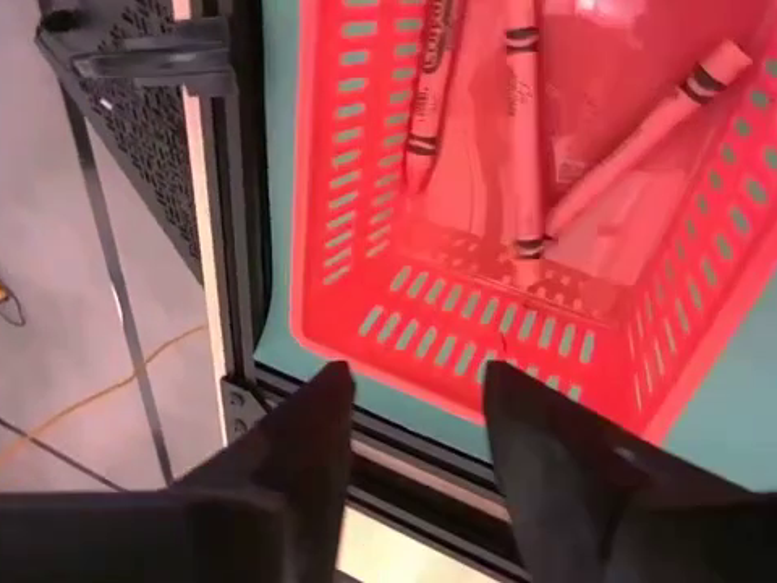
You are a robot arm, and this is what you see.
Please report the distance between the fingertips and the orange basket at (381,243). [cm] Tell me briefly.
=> The orange basket sits 10.3 cm from the gripper's fingertips.
